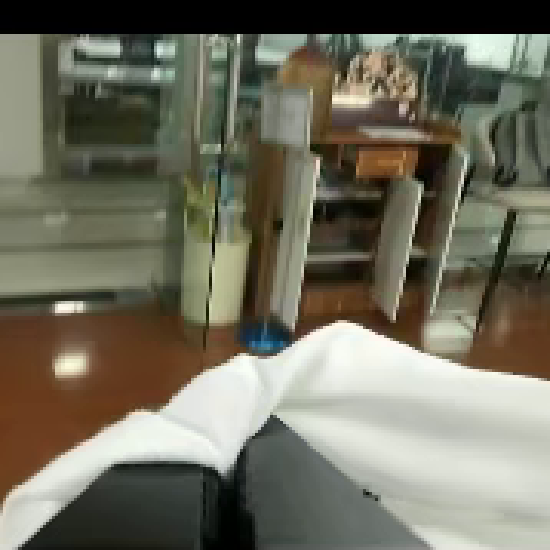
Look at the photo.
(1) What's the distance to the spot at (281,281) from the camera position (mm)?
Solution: 2533 mm
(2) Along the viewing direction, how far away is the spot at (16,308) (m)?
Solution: 2.619 m
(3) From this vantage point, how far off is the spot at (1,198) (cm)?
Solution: 253.6 cm
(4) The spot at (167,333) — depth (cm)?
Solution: 256.7 cm
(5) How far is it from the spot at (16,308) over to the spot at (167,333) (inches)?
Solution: 22.2 in
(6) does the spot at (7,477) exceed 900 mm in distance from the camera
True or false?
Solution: true
